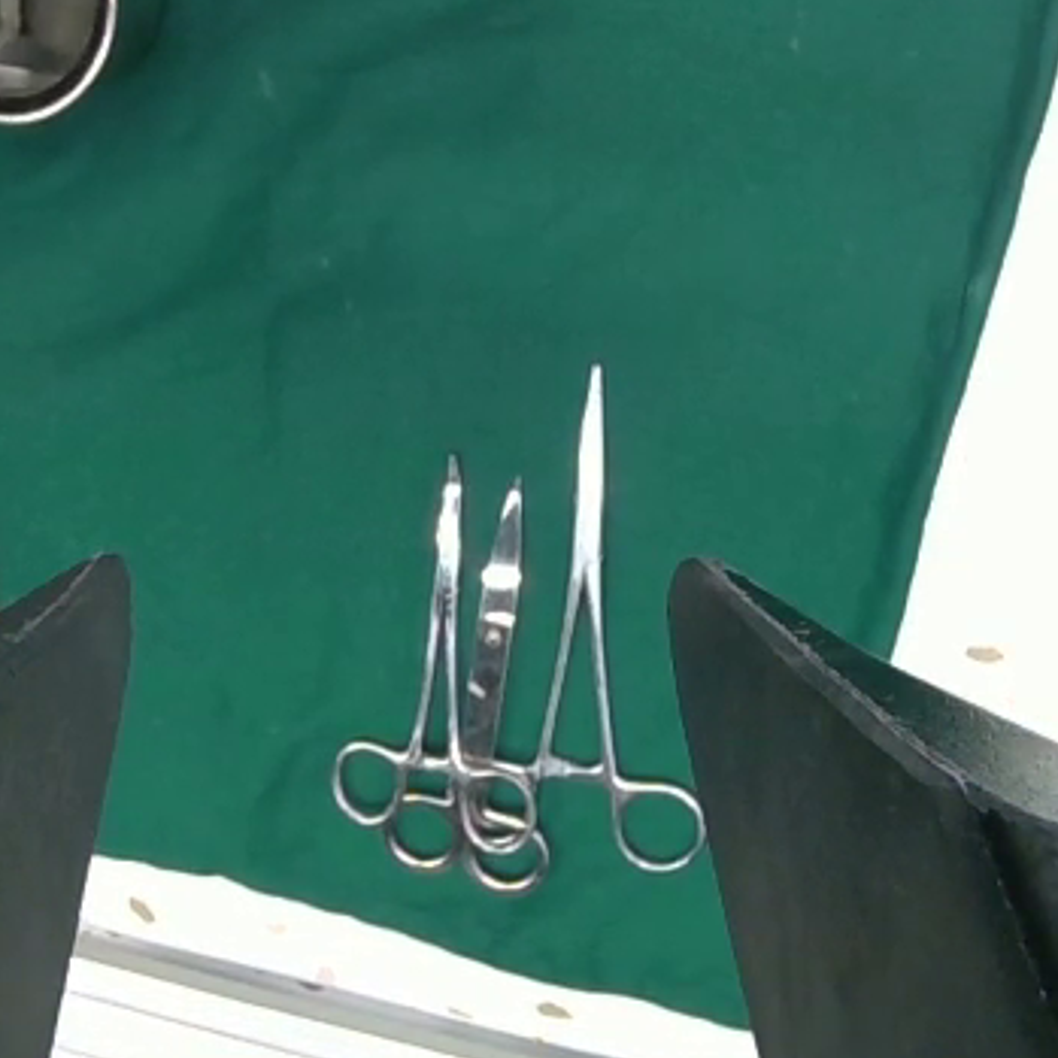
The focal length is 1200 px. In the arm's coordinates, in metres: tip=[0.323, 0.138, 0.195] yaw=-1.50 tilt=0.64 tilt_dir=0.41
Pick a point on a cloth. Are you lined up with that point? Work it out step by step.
Cloth: pixel (616, 31)
Going straight down, the gripper lands at: (569, 329)
Gap right in the picture ≈ 0.010 m
Gap up in the picture ≈ 0.075 m
Picture right, in the arm's axes = (cos(yaw), sin(yaw)) = (cos(-1.50), sin(-1.50)) = (0.071, -0.997)
Picture up, in the arm's axes = (-sin(yaw), cos(yaw)) = (0.997, 0.071)
Move = gap right × picture right + gap up × picture up = 0.010 × (0.071, -0.997) + 0.075 × (0.997, 0.071) = (0.075, -0.005) m
Target = tip + move = (0.323, 0.138) + (0.075, -0.005) = (0.398, 0.133) m
Length of the move = √(0.075² + (-0.005)²) = 0.075 m
Lined up (within 0.02 m)? 0.075 ≥ 0.02, so no
